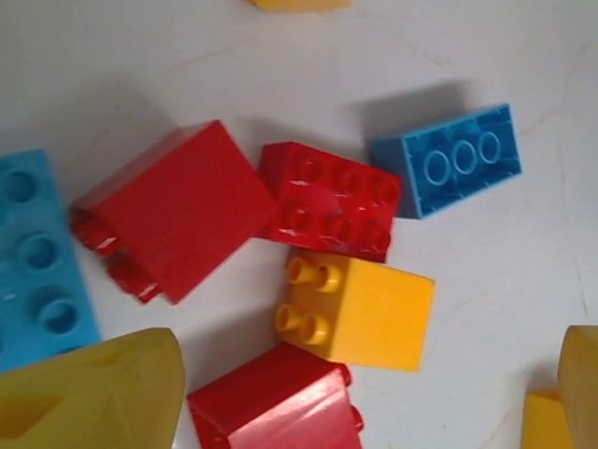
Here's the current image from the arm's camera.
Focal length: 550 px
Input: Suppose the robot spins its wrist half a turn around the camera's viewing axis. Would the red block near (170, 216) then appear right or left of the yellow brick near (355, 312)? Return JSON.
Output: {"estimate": "right"}
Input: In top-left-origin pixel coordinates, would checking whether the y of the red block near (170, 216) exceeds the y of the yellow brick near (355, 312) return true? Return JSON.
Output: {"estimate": "no"}
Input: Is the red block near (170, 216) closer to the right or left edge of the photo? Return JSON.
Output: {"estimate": "left"}
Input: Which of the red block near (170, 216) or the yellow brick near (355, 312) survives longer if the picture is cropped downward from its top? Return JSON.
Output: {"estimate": "the yellow brick"}
